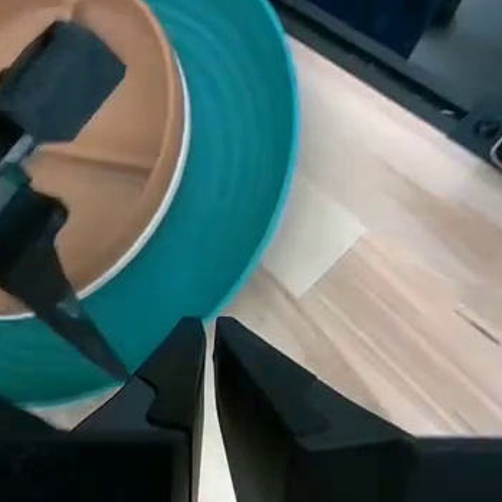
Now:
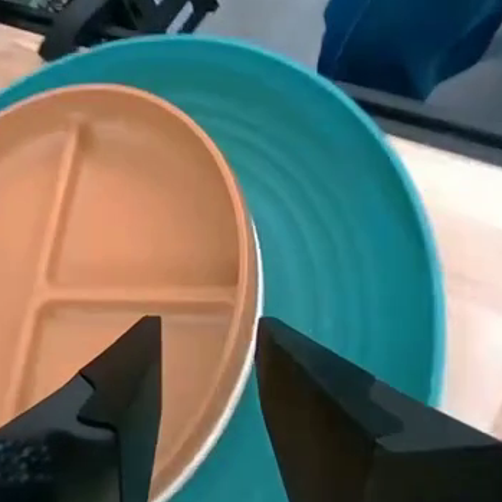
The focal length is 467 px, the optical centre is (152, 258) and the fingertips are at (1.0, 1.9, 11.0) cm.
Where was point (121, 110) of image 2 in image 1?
out of view
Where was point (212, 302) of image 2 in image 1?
[136, 166]
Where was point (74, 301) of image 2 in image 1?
[53, 152]
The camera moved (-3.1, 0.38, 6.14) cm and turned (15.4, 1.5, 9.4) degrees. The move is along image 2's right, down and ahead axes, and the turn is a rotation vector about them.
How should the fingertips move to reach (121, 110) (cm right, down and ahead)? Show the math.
Same point in image 1: out of view, so can't triangulate
Estimated depth ≈ 19.8 cm
Right of the camera = (x − centre x) × depth ÷ focal length = (121 − 152) × 19.8 ÷ 467 = -1.3 cm
Down from the camera = (y − centre y) × depth ÷ focal length = (110 − 258) × 19.8 ÷ 467 = -6.3 cm
From the fingertips = (right, down, depth) − fingertips = (-1.3, -6.3, 19.8) − (1.0, 1.9, 11.0) = (-2.3, -8.2, 8.8) cm
Between the fingers? no
